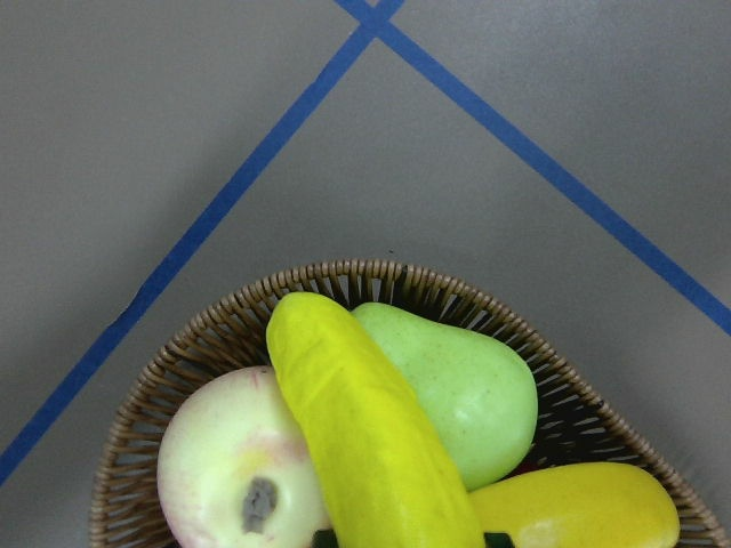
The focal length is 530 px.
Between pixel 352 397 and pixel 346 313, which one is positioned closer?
pixel 352 397

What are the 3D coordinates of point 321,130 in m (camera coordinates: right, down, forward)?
(-0.023, -0.073, 0.271)

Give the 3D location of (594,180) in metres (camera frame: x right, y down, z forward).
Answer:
(0.118, -0.047, 0.271)

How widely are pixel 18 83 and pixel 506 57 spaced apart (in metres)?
0.252

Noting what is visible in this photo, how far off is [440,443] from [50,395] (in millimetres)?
217

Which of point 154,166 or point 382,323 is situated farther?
point 154,166

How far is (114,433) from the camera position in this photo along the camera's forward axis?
9.10 inches

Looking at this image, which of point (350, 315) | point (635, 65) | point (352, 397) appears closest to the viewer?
point (352, 397)

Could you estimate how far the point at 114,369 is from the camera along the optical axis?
0.272 m

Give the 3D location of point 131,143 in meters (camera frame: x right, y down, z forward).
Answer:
(-0.121, -0.067, 0.272)

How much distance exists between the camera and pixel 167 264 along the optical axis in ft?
0.893

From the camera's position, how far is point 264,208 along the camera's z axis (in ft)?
0.892

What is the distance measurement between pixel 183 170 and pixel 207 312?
0.084 meters

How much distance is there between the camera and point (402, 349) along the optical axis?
0.205 meters

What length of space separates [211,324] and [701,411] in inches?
9.84

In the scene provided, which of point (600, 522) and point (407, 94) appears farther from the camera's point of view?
point (407, 94)

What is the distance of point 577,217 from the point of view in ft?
0.890

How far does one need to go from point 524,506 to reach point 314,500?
75 millimetres

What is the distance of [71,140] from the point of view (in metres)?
0.272

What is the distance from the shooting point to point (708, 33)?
10.61 inches

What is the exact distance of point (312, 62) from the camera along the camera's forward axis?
27.1 cm

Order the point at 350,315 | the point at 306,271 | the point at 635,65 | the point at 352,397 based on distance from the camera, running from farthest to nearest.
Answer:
the point at 635,65, the point at 306,271, the point at 350,315, the point at 352,397

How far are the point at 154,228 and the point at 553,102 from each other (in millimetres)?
215
